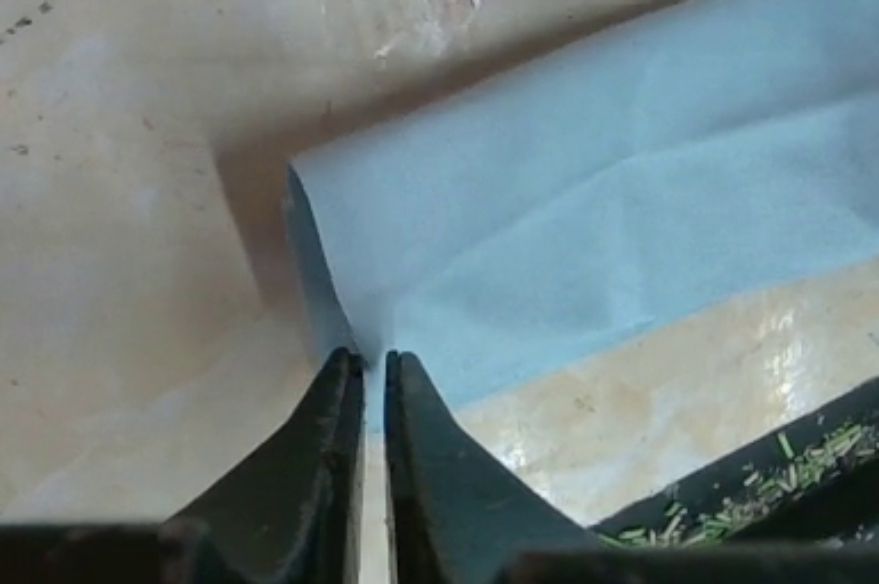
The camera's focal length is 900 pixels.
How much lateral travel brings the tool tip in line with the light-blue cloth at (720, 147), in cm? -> right by 6.5
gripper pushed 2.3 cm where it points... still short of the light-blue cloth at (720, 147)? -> yep
